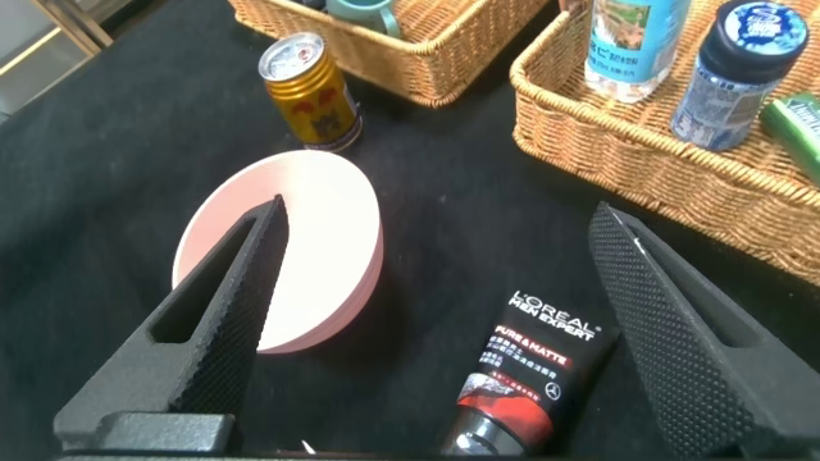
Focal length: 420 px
After a quarter turn to the left, which edge would the tube be closer to, the top or bottom?
Top
Which way should a virtual pan shift the view, right or left, so that the tube drifts toward the edge?
Left
